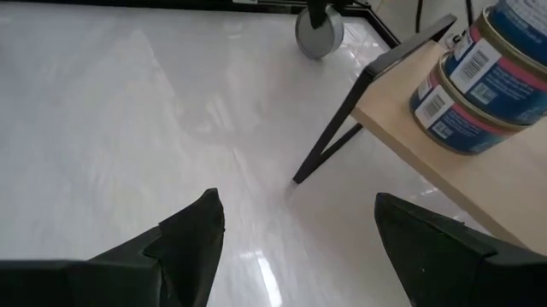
left or right of the gripper, the salmon tin at column 460, row 127?
a. right
b. left
a
How far forward must the end effector still travel before its fingertips draw level with the blue-labelled tin at column 498, row 77?
a. 7.1 inches
b. 3.6 inches
c. 1.8 inches
d. 14.3 inches
b
To get the tool pointing straight at the blue-labelled tin at column 498, row 77, which way do I go and by how much?
a. right by 5.3 inches / up by 1.6 inches
b. left by 5.3 inches / up by 1.6 inches
c. right by 5.3 inches / down by 1.6 inches
d. left by 5.3 inches / down by 1.6 inches
a
I need the approach-axis distance from the fingertips to the salmon tin at column 460, row 127.
a. 4.4 inches
b. 8.1 inches
a
